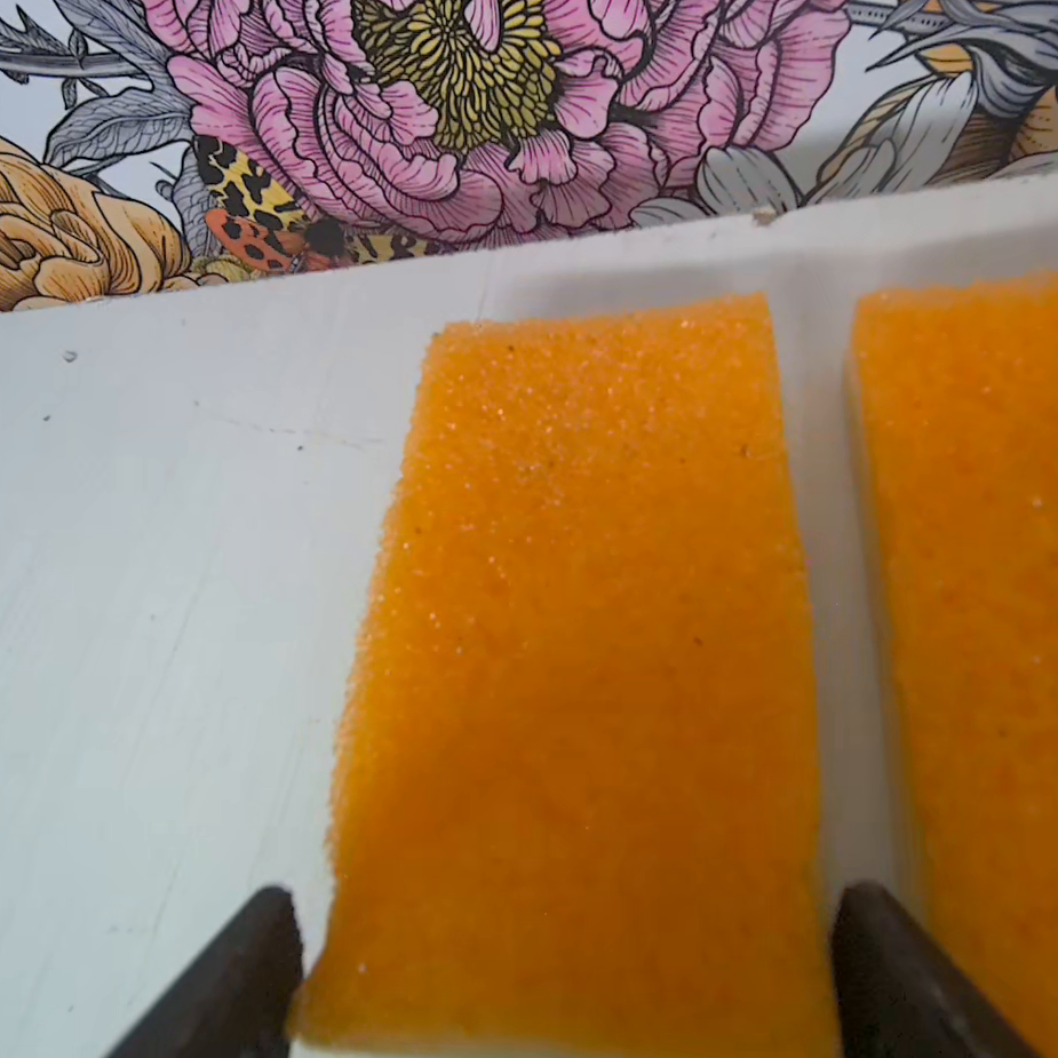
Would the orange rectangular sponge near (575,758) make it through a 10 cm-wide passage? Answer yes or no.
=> Yes
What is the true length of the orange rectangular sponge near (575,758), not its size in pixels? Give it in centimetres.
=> 11.1 cm
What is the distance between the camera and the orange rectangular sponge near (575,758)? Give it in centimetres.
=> 10.7 cm
